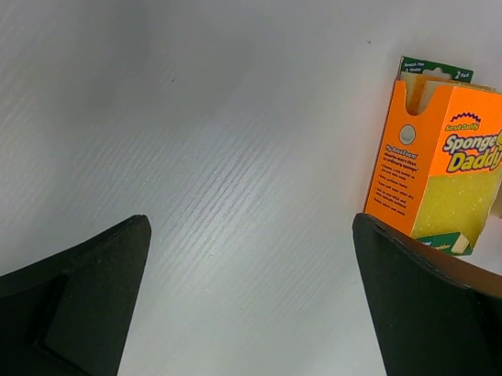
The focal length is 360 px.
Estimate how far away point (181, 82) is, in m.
0.20
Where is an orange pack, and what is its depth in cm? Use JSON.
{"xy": [441, 160], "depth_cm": 22.1}
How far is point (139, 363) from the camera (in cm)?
25.2
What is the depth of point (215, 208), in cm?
23.3
